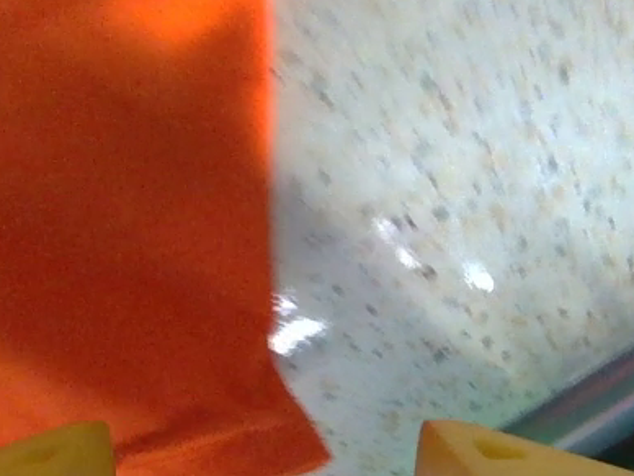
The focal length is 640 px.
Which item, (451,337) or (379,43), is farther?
(451,337)

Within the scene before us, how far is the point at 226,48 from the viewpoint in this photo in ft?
0.473

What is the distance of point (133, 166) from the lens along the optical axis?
146mm

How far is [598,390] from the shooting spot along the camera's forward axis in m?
0.190

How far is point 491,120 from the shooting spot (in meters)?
0.163

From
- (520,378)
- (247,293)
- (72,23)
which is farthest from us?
(520,378)

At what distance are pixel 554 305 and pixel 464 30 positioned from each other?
0.255ft

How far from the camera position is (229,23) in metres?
0.143

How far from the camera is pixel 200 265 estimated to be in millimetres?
155

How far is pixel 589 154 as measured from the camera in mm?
172

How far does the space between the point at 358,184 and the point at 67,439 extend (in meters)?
0.098

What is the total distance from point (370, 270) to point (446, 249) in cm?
2.1

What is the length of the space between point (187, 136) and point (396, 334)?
75 mm

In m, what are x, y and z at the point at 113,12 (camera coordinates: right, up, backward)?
(-0.045, 0.050, -0.137)

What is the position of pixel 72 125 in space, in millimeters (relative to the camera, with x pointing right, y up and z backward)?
(-55, 26, -140)

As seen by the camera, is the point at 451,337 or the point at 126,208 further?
the point at 451,337

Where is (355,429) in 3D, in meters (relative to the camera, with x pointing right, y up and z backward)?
(0.010, -0.051, -0.175)

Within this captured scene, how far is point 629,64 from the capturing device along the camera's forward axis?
169 millimetres

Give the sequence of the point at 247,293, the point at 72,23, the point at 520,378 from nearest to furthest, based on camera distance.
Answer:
the point at 72,23, the point at 247,293, the point at 520,378

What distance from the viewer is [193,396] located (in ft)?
0.522

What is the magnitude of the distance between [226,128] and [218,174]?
0.036 feet

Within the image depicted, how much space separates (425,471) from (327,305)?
75 mm
